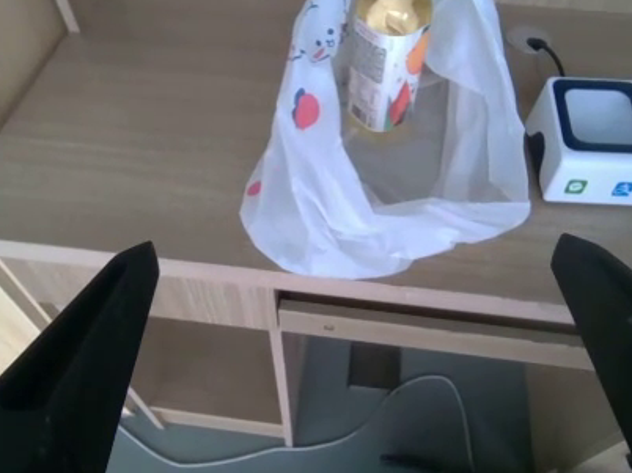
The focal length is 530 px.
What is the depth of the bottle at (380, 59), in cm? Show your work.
True span ≈ 6.7 cm
Endpoints: (351, 57), (422, 62)
Apparent span = sqrt((422 - 351)^2 + (62 - 57)^2) = 71 px
Depth = focal length * true span / apparent span = 530 * 6.7 / 71 = 50.0 cm
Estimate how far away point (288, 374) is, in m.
0.802
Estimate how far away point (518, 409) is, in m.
1.137
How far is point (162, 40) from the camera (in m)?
0.672
